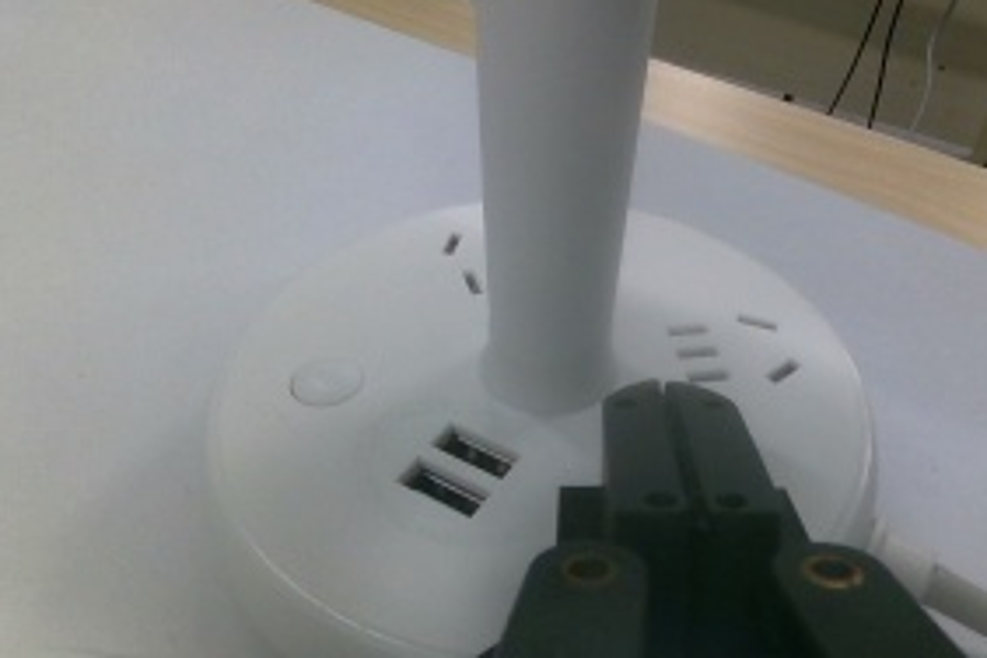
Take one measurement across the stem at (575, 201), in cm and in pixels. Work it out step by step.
True span ≈ 2.0 cm
Edges: (484, 201), (628, 201)
Span in the image = 628 − 484 = 144 px
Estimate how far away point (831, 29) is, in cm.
121.3
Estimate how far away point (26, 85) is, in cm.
25.9
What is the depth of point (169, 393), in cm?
16.4
